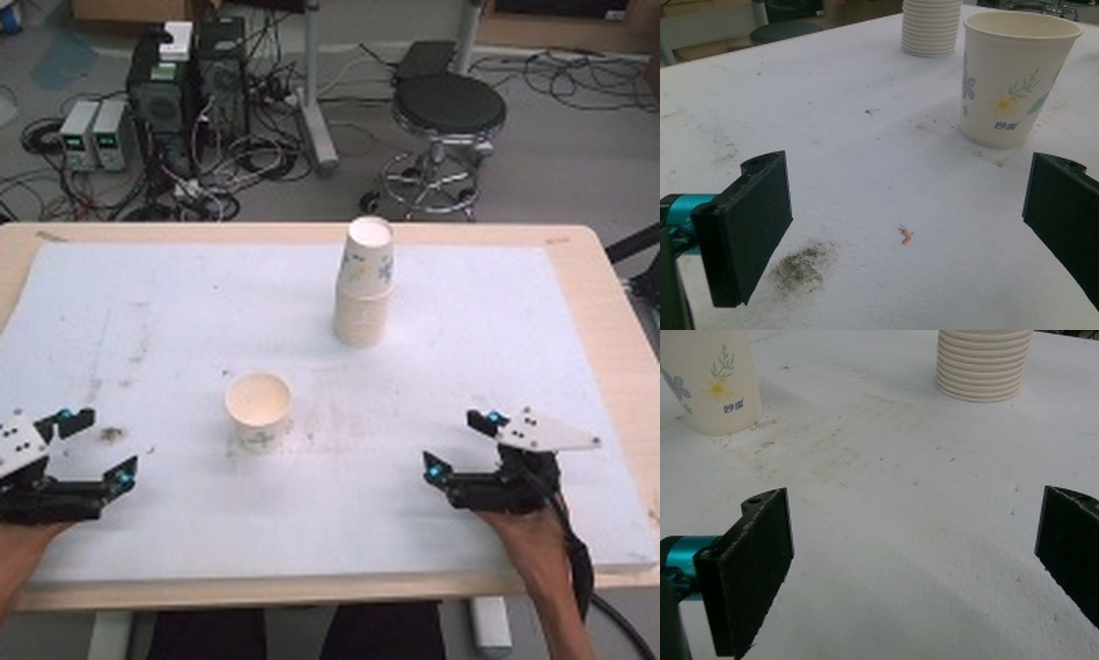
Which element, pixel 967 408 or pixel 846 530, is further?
pixel 967 408

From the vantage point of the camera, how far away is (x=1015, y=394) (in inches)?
10.16

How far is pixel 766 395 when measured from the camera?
0.28 m

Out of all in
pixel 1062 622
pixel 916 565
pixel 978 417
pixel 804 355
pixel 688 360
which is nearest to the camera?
pixel 1062 622

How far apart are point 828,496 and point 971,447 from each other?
0.10 metres

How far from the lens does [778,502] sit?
0.09 metres

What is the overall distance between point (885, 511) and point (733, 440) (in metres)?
0.13

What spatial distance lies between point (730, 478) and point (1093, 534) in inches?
7.45

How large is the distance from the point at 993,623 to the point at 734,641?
0.10m

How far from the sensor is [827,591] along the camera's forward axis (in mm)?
137

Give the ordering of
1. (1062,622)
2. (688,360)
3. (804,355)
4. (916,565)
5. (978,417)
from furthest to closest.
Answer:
1. (804,355)
2. (978,417)
3. (688,360)
4. (916,565)
5. (1062,622)

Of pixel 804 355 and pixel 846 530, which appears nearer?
pixel 846 530

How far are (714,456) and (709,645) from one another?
5.35 inches

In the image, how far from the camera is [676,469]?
208 mm

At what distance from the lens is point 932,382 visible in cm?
28.5

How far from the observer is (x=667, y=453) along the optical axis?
0.734ft

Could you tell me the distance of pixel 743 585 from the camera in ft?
0.23

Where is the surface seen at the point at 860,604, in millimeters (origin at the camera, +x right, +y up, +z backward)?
(-8, -45, -132)

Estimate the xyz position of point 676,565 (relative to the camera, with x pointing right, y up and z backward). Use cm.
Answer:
(-4.4, -1.6, -7.0)

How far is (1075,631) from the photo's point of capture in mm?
119

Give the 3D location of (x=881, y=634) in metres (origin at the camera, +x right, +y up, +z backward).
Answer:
(0.001, -0.053, -0.122)

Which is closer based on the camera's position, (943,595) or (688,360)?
(943,595)

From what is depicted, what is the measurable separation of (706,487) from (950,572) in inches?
5.92
